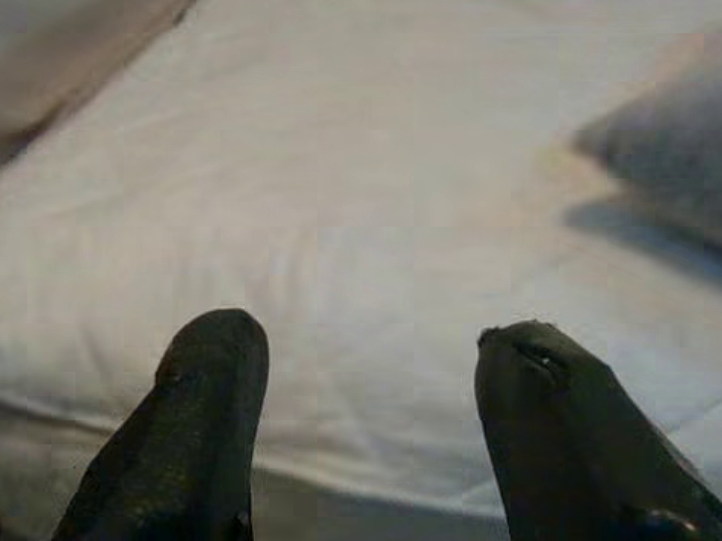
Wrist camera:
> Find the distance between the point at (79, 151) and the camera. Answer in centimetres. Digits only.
56.7
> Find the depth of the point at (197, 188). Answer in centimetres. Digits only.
49.7
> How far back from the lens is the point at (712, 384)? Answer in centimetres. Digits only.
33.8
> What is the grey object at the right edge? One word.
Pillow
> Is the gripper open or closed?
It is open
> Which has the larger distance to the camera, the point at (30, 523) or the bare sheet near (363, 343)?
point at (30, 523)
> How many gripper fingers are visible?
Two fingers
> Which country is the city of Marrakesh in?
Morocco
